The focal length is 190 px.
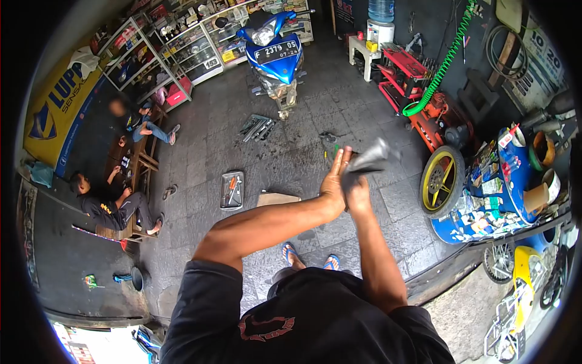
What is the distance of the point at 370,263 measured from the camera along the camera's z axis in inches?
14.48

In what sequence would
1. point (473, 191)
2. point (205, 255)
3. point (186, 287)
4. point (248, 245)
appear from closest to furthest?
point (186, 287) → point (205, 255) → point (248, 245) → point (473, 191)

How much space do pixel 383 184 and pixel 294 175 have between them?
29.39 inches

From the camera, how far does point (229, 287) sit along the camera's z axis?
0.213m

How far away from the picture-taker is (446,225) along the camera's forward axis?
3.378 ft

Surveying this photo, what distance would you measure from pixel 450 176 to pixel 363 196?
996 mm

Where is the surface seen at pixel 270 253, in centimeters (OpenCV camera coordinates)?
(-22.7, 55.5, 135.6)

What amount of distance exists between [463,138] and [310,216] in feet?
4.541

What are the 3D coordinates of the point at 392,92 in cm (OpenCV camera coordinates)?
(99.5, -95.2, 166.1)

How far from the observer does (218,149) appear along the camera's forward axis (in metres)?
1.777

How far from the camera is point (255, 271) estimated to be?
131.5 centimetres

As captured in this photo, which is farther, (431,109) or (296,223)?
(431,109)

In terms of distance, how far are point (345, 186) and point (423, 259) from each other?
1.236 meters

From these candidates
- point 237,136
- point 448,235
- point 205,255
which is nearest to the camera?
point 205,255

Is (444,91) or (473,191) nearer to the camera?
(473,191)

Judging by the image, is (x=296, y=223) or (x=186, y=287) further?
(x=296, y=223)

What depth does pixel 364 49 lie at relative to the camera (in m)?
1.543

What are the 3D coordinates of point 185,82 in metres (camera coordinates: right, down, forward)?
(-1.692, -1.458, 2.095)

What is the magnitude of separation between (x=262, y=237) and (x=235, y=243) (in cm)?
4.8

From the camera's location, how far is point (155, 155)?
183.6 centimetres

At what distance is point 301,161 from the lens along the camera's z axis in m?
1.607

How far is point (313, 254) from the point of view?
130.6 centimetres

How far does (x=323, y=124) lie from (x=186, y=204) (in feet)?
5.164
